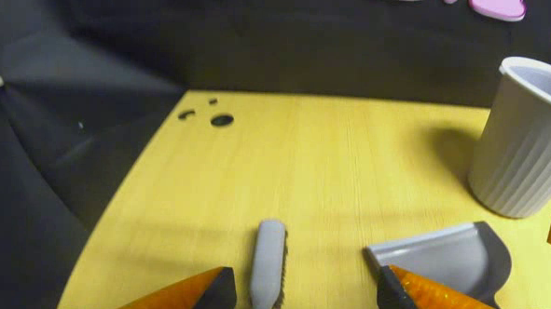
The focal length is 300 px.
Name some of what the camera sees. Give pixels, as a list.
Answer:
- small broom (265,283)

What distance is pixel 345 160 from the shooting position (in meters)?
0.560

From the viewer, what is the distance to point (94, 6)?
59.0 cm

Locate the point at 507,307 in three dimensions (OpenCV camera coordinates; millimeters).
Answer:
(312, 254, 267)

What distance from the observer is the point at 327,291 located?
1.150ft

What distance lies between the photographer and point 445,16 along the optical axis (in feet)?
1.611

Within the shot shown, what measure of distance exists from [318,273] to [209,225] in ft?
0.605

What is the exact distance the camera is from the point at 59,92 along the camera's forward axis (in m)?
0.645

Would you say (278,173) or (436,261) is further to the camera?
(278,173)

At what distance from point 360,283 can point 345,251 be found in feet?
0.201

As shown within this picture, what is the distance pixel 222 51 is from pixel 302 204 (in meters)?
0.466

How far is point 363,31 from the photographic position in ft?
1.896

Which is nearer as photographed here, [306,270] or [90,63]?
[306,270]

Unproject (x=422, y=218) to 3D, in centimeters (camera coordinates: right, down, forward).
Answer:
(23.7, 12.2, 43.5)

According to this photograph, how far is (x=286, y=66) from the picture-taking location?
69.5cm

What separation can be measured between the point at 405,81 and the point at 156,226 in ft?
2.098

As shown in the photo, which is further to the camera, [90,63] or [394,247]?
[90,63]

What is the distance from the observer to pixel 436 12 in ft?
1.613
